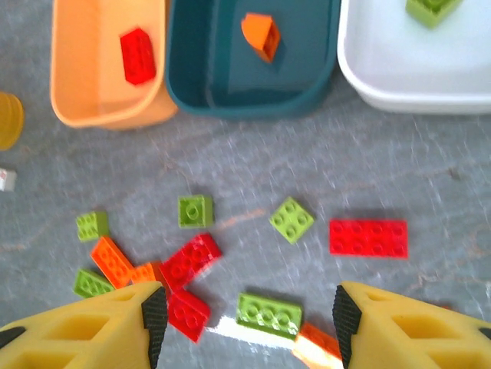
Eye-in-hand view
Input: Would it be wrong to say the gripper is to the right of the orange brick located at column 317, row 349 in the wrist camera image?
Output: yes
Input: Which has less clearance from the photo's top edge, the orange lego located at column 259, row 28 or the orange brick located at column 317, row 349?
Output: the orange lego
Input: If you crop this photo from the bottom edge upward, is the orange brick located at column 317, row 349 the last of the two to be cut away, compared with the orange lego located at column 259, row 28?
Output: no
